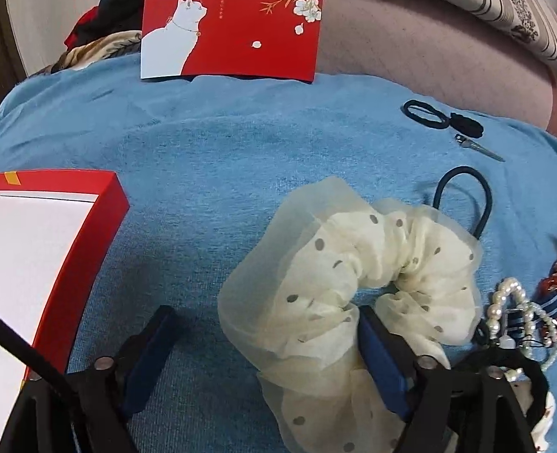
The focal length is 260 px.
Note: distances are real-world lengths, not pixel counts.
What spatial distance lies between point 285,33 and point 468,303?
312 millimetres

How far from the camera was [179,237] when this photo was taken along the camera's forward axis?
0.136m

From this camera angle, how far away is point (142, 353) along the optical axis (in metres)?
0.073

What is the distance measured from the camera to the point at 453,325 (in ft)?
0.305

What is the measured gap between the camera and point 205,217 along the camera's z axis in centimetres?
14.5

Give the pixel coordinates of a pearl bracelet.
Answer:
(529, 315)

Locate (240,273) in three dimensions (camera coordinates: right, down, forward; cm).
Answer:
(-1.7, 2.1, 11.5)

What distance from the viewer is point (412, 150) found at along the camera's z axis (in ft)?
0.644

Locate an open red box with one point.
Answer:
(13, 252)

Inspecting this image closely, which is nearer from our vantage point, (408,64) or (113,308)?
(113,308)

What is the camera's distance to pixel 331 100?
9.68 inches

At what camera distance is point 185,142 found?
178 mm

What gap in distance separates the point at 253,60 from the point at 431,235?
0.277 m

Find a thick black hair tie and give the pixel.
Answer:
(425,113)

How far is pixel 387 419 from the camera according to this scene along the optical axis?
0.070 metres

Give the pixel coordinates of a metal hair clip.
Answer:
(481, 149)

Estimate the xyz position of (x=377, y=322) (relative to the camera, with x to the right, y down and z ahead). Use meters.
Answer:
(0.040, 0.038, 0.094)

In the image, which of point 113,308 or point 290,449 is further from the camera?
point 113,308

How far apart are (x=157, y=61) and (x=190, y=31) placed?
0.061 meters

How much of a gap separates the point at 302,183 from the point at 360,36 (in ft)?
1.046

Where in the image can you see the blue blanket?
(204,166)

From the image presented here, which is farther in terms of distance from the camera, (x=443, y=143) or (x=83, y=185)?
(x=443, y=143)

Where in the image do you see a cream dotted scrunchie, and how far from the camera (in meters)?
[353,286], 0.101 meters
